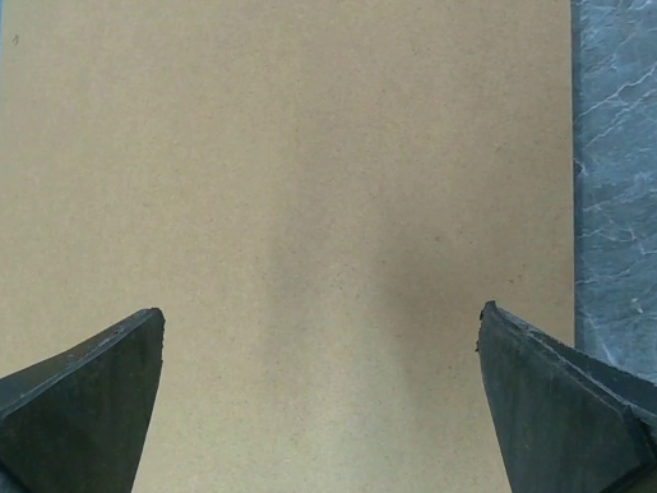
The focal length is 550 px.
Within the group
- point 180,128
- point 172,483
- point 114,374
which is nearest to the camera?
point 114,374

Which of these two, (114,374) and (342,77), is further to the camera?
(342,77)

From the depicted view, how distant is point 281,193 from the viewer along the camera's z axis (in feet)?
0.781

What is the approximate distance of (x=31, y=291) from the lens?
0.291 metres

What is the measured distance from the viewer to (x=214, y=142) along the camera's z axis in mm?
255

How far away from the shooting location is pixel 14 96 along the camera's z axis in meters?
0.312

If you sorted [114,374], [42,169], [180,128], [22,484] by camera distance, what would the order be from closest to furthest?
1. [22,484]
2. [114,374]
3. [180,128]
4. [42,169]

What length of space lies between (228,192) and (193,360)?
7.8cm

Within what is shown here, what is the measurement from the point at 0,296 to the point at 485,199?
261 millimetres

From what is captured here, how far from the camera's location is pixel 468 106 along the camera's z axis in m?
0.210

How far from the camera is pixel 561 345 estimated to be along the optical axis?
0.111 meters

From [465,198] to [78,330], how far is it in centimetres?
19.9

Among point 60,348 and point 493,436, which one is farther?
point 60,348

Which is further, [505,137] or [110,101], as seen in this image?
[110,101]

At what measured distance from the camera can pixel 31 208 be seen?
0.975 feet

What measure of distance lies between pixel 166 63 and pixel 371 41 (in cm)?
10.6

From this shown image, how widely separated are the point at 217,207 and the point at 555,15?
0.513 ft

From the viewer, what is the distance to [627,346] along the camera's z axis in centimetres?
17.9

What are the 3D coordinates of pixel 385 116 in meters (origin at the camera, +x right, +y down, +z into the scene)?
(0.023, -0.052, 0.223)

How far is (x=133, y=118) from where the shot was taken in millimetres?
276

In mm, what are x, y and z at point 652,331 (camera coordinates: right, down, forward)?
(105, 27, 177)

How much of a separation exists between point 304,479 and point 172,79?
19.3 cm

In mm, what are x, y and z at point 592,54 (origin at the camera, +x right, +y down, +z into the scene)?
(93, -67, 195)
